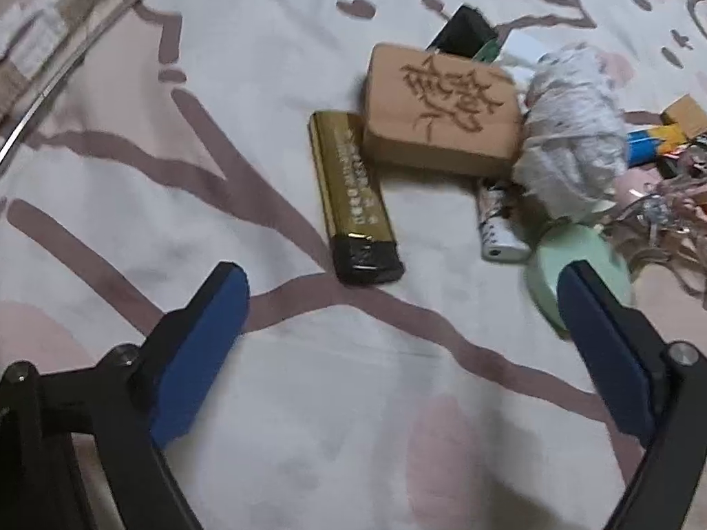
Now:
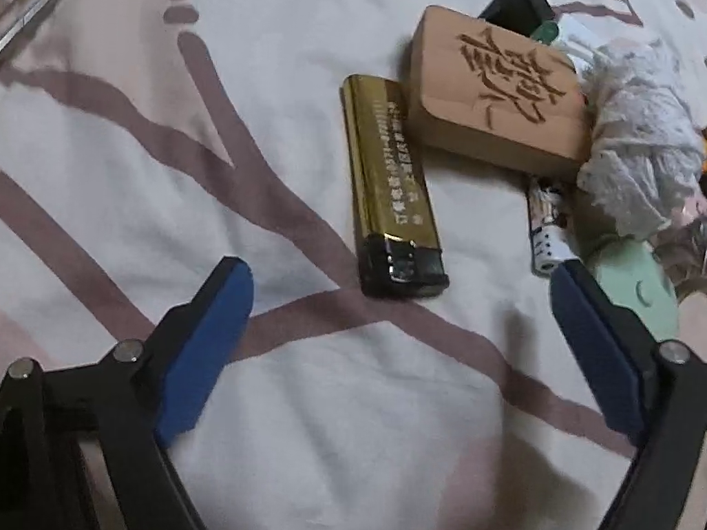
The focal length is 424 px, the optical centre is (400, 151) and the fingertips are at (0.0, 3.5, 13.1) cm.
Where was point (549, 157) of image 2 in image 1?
[486, 160]
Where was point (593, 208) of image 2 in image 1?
[528, 198]
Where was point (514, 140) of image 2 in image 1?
[453, 148]
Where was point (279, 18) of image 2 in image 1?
[254, 71]
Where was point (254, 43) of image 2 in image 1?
[236, 93]
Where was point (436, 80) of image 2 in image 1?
[382, 107]
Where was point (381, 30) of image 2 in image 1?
[339, 71]
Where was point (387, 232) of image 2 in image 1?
[349, 231]
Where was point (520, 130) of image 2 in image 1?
[458, 140]
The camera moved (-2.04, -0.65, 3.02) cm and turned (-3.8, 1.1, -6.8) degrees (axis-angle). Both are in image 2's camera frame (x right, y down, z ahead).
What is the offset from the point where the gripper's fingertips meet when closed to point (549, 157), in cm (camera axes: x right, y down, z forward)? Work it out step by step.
Same point in image 1: (486, 160)
Lens distortion: small
Corrected for the turn = (486, 160) rotated by (3.8, -1.1, 6.8) degrees = (478, 142)
Shift in x = 478 - 549 = -71 px
Pixels from centre = 478 - 400 = 78 px
Depth = (focal length * move right - pixels from centre * move ahead) / shift = (424 * (-2.04) - 78 * 3.02) / (-71) = (-864.96 - 235.56) / (-71) = -1100.52 / (-71) = 15.5 cm
Right of the camera ~ 5.7 cm
Down from the camera ~ 0.2 cm
From the fingertips = (right, down, depth) - fingertips = (5.7, 0.2, 15.5) - (0.0, 3.5, 13.1) = (5.7, -3.3, 2.4) cm
Would closing now pinch that exact spot? no
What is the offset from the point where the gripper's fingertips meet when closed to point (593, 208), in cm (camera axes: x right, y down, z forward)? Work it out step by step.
Same point in image 1: (528, 198)
Lens distortion: too large to triangulate
Depth ~ 14.5 cm
Right of the camera ~ 7.2 cm
Down from the camera ~ 2.1 cm
From the fingertips = (right, down, depth) - fingertips = (7.2, 2.1, 14.5) - (0.0, 3.5, 13.1) = (7.2, -1.4, 1.4) cm
Would closing now pinch that exact spot? no
